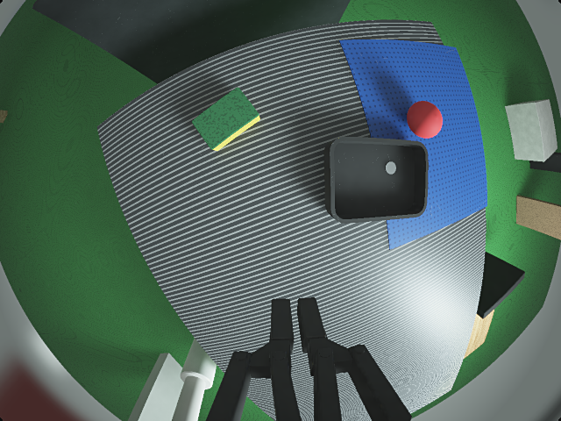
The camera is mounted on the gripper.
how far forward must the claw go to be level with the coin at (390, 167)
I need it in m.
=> About 0.245 meters, forward only.
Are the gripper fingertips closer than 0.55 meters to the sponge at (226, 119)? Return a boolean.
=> True
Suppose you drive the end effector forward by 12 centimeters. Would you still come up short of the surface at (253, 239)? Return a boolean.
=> True
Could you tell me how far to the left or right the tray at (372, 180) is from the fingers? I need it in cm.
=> 15.5 centimeters to the right, roughly.
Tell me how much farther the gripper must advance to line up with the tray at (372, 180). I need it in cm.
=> Roughly 24.5 centimeters ahead of the tips.
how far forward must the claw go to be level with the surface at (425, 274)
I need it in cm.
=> The surface at (425, 274): 24.5 centimeters.
